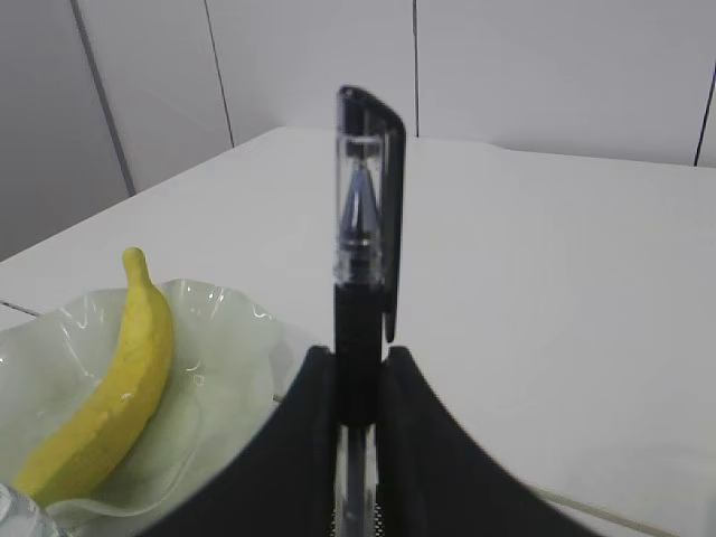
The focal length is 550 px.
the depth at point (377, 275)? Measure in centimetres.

10 centimetres

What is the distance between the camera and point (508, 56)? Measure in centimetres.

79 centimetres

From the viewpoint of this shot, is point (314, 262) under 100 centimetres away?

Yes

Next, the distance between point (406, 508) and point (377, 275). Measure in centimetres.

4 centimetres

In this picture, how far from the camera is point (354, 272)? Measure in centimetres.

10 centimetres

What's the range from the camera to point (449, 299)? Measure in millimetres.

498 millimetres

